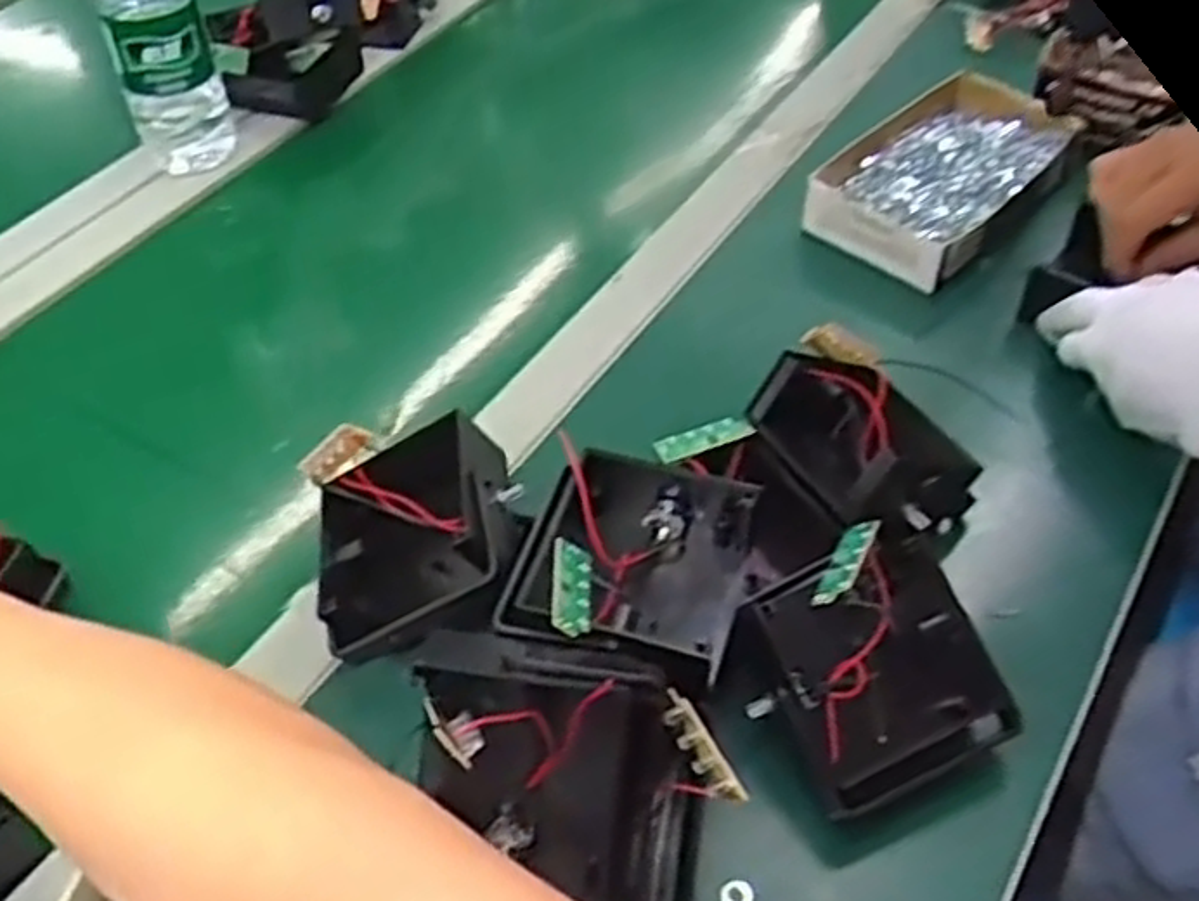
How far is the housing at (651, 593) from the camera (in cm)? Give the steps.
Endpoints: (525, 541), (744, 597)
Real span ≈ 9.6 cm
Span in pixels = √((744 - 525)² + (597 - 541)²) = 226 px
Focal length ≈ 1160 px
Distance = focal length × real span / span in pixels = 1160 × 9.6 / 226 = 49.3 cm
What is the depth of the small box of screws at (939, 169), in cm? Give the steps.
Endpoints: (844, 253), (1042, 106)
Real span ≈ 15.8 cm
Span in pixels = √((1042 - 844)² + (253 - 106)²) = 247 px
Distance = focal length × real span / span in pixels = 1160 × 15.8 / 247 = 74.2 cm
